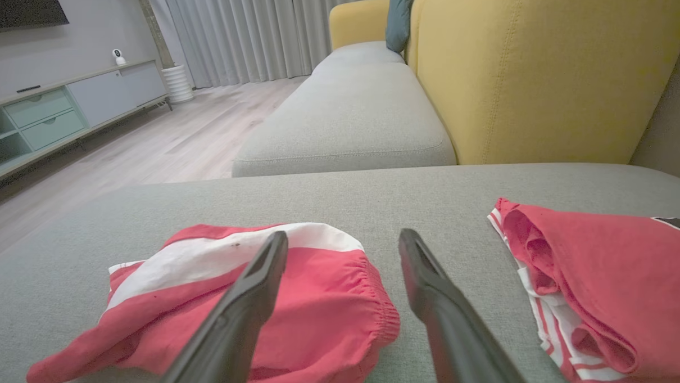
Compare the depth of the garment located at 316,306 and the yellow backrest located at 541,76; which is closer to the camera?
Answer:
The garment is closer to the camera.
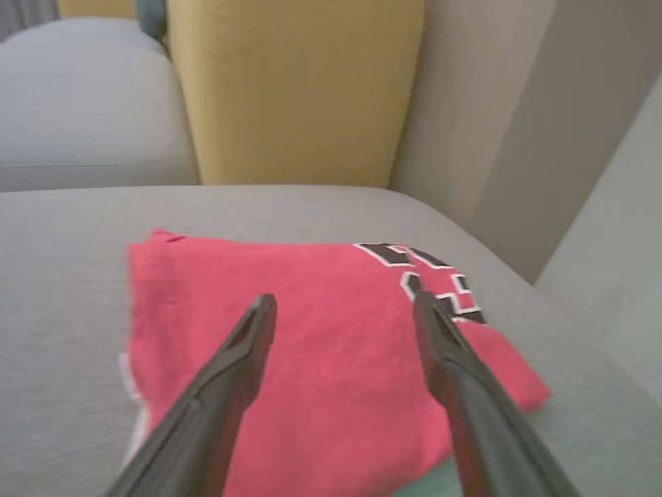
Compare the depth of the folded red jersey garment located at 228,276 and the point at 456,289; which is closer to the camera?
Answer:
The folded red jersey garment located at 228,276 is closer to the camera.
